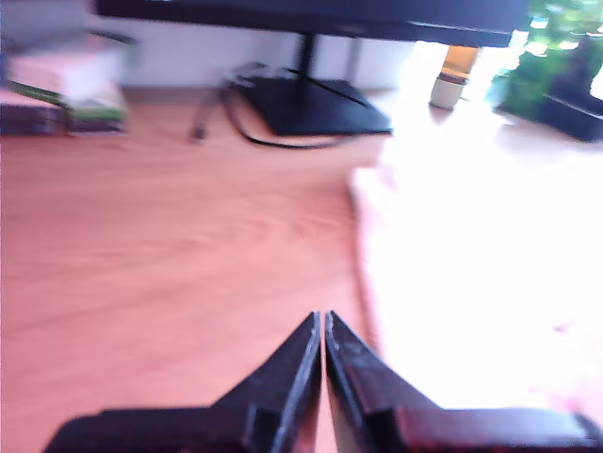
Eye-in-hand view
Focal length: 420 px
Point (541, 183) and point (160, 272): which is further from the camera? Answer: That's point (541, 183).
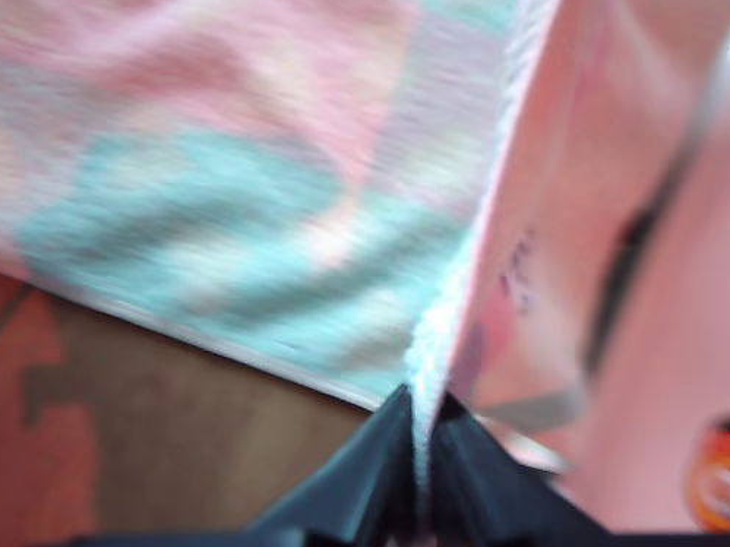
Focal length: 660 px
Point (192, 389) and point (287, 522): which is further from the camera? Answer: That's point (192, 389).
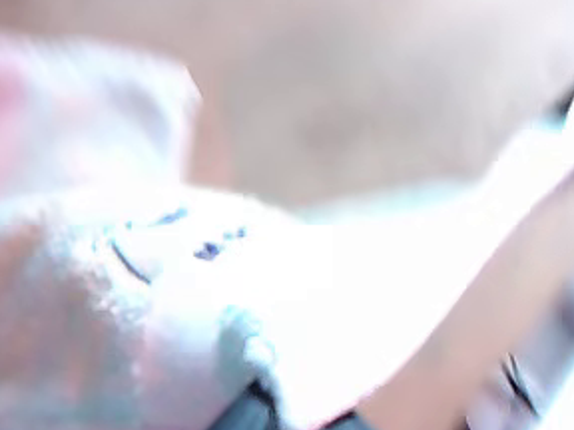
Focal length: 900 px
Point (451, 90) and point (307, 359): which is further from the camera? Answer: That's point (451, 90).
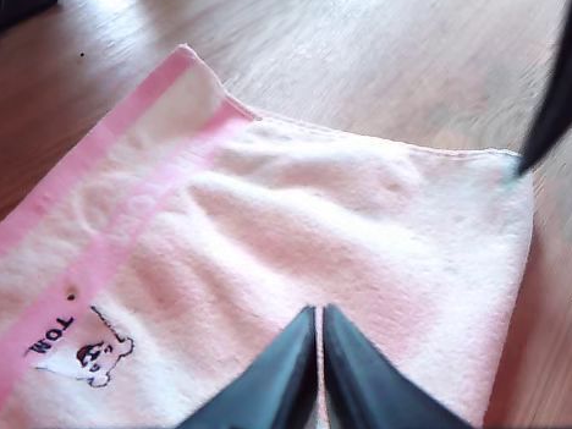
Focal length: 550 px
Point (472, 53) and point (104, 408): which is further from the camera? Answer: That's point (472, 53).
